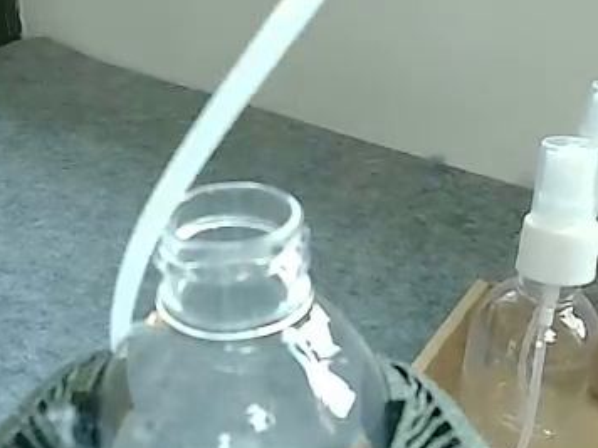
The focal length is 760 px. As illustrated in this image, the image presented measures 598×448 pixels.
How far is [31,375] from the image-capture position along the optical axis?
1.139 ft

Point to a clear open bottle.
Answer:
(225, 380)

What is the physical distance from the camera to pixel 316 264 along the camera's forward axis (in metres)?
0.426

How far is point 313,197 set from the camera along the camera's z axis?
1.605 ft

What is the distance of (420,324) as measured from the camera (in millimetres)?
382

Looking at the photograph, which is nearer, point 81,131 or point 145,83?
point 81,131

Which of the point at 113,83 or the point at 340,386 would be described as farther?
the point at 113,83

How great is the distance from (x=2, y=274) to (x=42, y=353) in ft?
0.252

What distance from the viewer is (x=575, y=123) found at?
467mm

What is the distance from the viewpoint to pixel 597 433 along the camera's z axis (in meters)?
0.322

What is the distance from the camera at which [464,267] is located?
0.424 metres

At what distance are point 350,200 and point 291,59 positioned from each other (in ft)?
0.477

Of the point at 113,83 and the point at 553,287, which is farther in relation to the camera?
the point at 113,83

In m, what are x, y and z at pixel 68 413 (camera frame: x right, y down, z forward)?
(-0.032, 0.026, 0.103)

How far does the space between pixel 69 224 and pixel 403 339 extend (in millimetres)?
218

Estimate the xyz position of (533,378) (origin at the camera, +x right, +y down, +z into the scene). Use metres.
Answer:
(0.075, 0.050, 0.247)

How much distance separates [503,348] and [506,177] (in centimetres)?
27.8

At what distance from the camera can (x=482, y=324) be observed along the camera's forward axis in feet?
0.847
